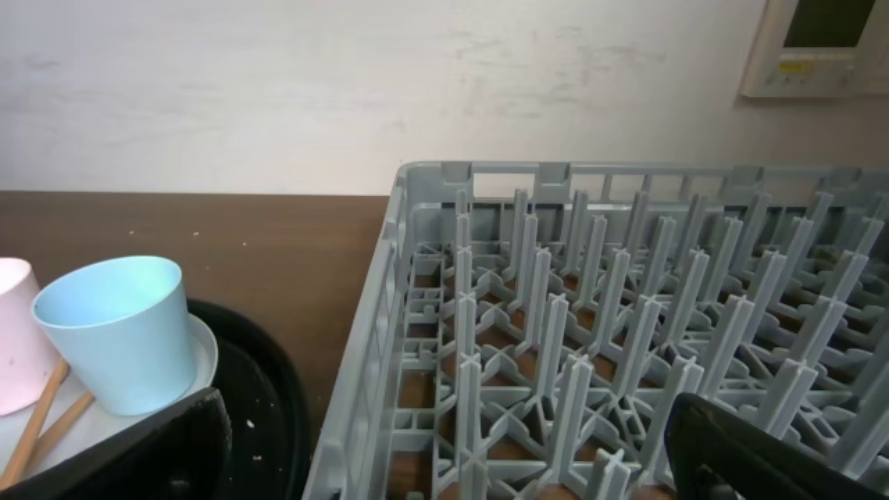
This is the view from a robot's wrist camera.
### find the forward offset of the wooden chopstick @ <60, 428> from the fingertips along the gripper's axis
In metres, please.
Roughly 0.129 m.

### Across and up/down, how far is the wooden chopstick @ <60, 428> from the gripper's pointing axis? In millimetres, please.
Go 233 mm left and 142 mm down.

